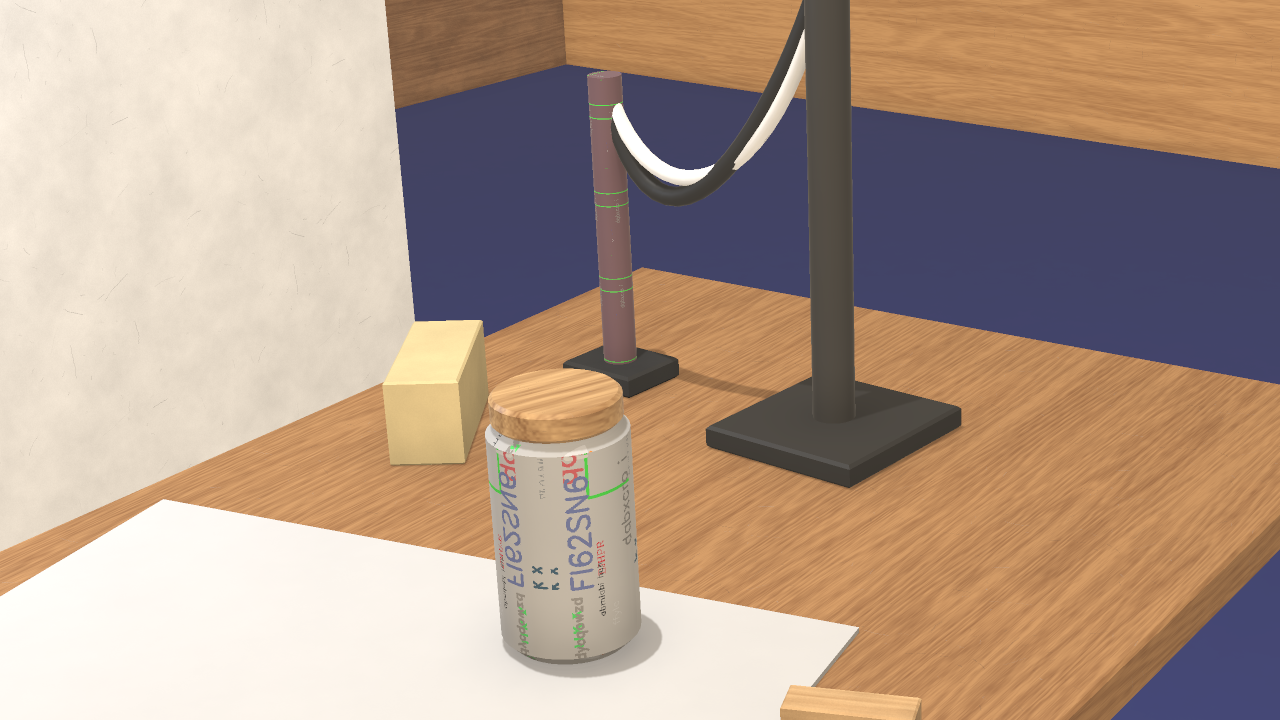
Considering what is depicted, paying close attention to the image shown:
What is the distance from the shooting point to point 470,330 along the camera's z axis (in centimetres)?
130.5

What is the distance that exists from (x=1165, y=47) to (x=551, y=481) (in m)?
3.654

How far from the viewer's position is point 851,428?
122.2 centimetres

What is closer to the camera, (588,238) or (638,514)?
(638,514)

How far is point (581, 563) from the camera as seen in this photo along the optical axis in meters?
0.961

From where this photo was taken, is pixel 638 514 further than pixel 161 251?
No

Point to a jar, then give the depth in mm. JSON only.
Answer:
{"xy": [563, 515], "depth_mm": 951}

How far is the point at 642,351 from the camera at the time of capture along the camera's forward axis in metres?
1.371

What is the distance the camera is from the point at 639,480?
120.1cm

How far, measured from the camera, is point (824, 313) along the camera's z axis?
1.207 m

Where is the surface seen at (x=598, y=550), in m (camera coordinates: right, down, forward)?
(-0.020, 0.092, 0.963)

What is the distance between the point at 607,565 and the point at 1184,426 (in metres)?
0.449

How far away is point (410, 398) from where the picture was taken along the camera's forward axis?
4.015 ft

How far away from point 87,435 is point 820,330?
628mm

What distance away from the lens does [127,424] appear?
5.122 ft

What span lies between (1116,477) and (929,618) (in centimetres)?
21.2

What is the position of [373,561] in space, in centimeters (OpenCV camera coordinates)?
(-14.8, 11.2, 110.7)

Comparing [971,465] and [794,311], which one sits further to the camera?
[794,311]
